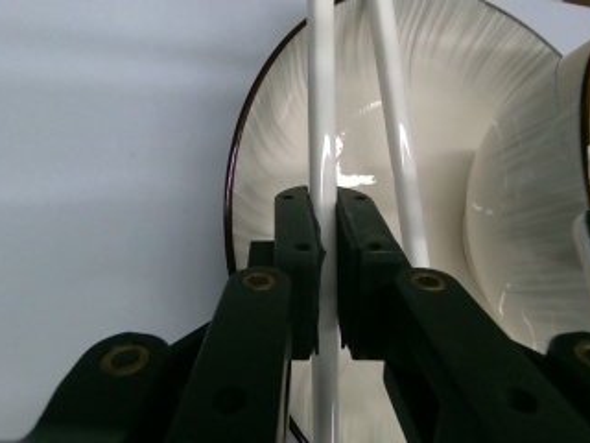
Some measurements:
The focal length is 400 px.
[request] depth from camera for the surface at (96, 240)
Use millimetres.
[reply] 115 mm from the camera.
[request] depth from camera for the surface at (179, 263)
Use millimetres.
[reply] 122 mm from the camera.
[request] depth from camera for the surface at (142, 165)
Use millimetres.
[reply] 125 mm from the camera.
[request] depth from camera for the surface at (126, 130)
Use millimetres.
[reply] 125 mm from the camera.
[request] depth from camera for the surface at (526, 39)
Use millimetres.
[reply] 162 mm from the camera.
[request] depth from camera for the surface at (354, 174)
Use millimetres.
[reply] 144 mm from the camera.
